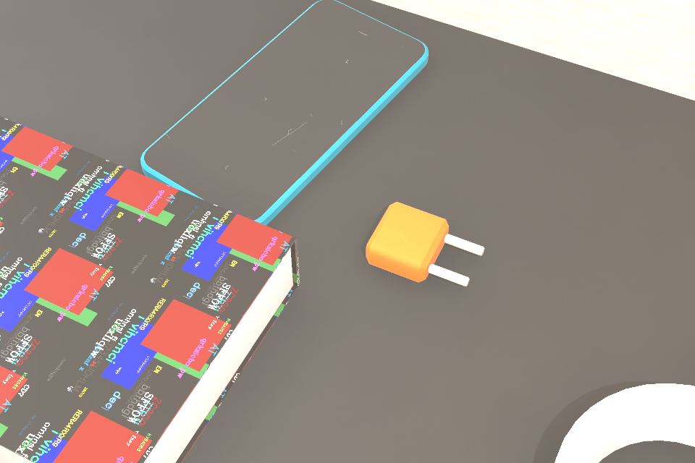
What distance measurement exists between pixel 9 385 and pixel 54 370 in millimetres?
18

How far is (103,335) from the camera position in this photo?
424 mm

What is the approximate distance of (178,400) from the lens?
1.331ft

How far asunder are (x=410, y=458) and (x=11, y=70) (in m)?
0.306

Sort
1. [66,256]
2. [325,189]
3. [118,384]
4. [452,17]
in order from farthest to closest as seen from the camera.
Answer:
[452,17] > [325,189] > [66,256] > [118,384]

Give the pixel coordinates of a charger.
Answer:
[414, 244]

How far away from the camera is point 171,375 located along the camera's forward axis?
1.354ft

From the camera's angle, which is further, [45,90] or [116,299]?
[45,90]

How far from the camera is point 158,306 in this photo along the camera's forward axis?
1.419 feet

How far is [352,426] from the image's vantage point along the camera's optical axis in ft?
1.437

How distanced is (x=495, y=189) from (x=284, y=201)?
10.4 cm

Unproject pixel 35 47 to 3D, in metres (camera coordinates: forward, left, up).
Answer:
(0.580, 0.171, 0.101)

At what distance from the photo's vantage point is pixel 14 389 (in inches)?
16.09

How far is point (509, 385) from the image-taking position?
450 millimetres

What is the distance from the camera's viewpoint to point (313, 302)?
1.562ft

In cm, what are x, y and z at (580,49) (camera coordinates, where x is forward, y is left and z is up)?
(82.5, -18.2, 14.2)

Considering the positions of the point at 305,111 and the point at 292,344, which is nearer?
the point at 292,344

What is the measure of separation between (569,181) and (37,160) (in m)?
0.253
